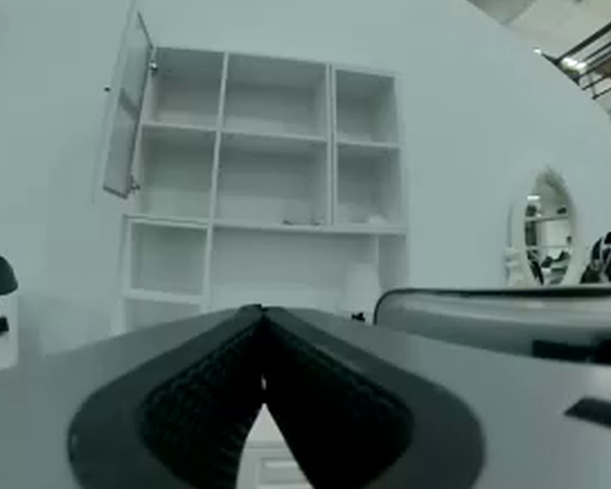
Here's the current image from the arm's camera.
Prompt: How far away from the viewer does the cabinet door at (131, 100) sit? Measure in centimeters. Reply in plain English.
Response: The cabinet door at (131, 100) sits 86.0 centimeters from the camera.

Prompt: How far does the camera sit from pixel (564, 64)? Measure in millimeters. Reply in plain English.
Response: Measured from the camera, pixel (564, 64) is 4109 millimeters away.

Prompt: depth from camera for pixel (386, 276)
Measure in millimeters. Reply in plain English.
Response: The distance between the lens and pixel (386, 276) is 1394 millimeters.

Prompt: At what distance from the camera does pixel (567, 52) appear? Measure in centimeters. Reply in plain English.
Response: The range from the camera to pixel (567, 52) is 425.3 centimeters.

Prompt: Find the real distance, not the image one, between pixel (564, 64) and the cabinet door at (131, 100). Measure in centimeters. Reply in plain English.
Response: Taking depth into account, pixel (564, 64) and the cabinet door at (131, 100) are 593.7 centimeters apart.

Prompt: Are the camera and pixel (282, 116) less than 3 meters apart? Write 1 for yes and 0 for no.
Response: 1

